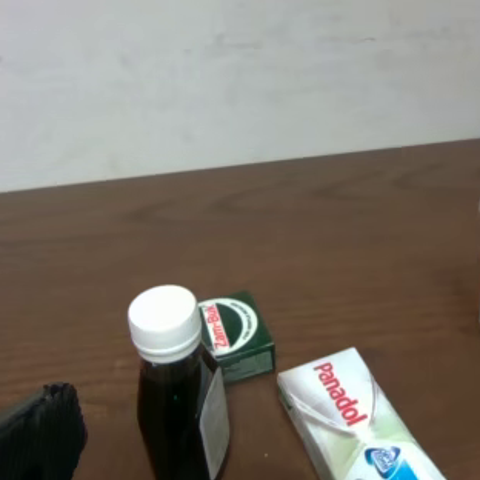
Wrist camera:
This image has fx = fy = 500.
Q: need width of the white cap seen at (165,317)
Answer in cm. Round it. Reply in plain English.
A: The real width of the white cap seen at (165,317) is roughly 3 centimeters.
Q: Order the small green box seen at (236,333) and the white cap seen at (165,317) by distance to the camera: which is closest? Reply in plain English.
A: In this photo, of the small green box seen at (236,333) and the white cap seen at (165,317), the one closer to the camera is the white cap.
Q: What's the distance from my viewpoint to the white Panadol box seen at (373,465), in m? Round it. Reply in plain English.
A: Looking through the camera, the white Panadol box seen at (373,465) is about 0.23 meters away.
